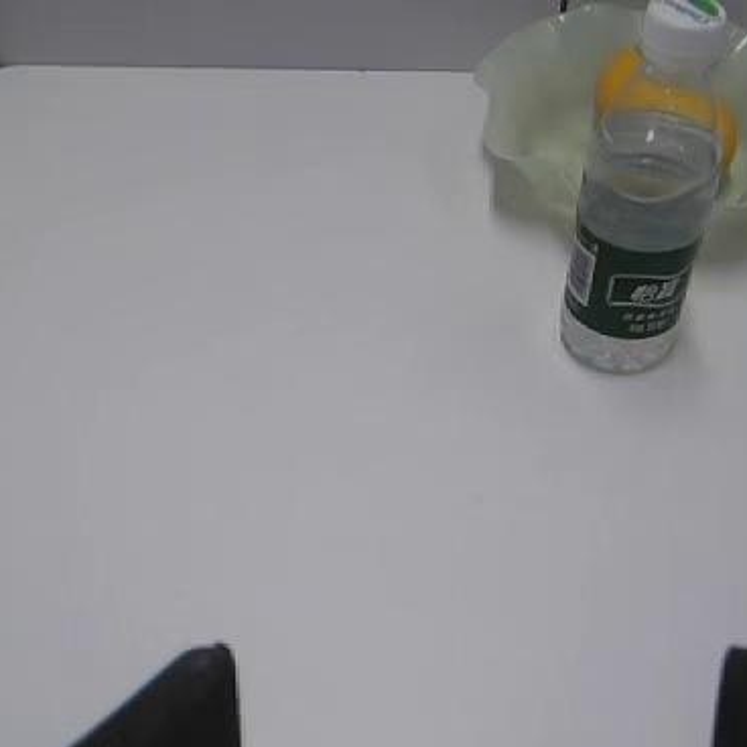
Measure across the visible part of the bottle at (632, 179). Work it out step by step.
Actual span ≈ 5.7 cm
Opposite edges: (585, 170), (714, 197)
Span in pixels = √((714 − 585)² + (197 − 170)²) = 132 px
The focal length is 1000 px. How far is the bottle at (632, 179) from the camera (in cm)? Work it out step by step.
Distance from the camera = focal length × actual span ÷ span in pixels = 1000 × 5.7 ÷ 132 = 43.2 cm
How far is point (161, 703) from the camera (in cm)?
10.1
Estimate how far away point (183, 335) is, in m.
0.512
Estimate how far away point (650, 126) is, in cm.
41.7
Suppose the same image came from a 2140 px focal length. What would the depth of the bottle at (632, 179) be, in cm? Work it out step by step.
Distance from the camera = focal length × actual span ÷ span in pixels = 2140 × 5.7 ÷ 132 = 92.4 cm
